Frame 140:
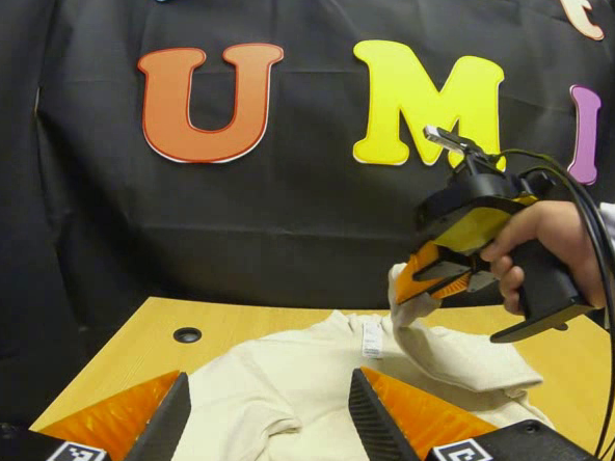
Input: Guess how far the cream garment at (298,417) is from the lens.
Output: The camera is 350 mm from the cream garment at (298,417).
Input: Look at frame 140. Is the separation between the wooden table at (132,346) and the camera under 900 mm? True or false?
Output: true
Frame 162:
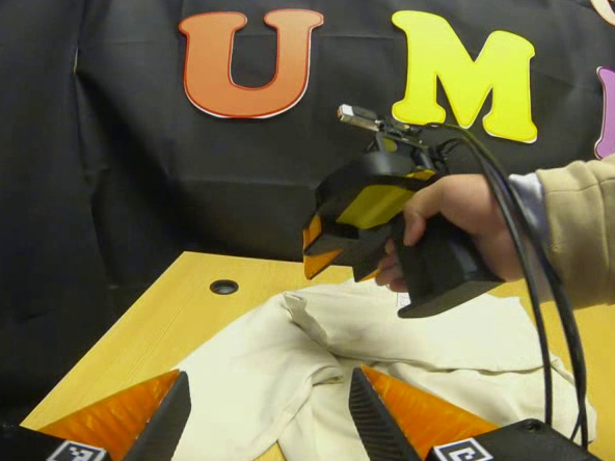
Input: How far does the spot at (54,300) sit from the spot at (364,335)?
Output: Roughly 746 mm in a straight line.
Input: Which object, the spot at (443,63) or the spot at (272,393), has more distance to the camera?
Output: The spot at (443,63) is the more distant one.
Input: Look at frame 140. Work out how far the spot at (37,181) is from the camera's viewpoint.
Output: Around 568 mm.
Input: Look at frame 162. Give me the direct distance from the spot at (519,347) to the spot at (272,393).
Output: The distance is about 379 mm.
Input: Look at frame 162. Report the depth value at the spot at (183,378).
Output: Somewhere near 124 mm.
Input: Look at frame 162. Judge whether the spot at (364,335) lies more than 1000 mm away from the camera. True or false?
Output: false
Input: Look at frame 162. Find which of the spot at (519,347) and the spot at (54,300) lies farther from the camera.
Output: That would be the spot at (54,300).
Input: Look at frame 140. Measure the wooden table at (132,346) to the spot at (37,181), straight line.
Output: Approximately 486 mm.
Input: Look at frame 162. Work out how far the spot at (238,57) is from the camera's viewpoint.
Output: About 595 mm from the camera.
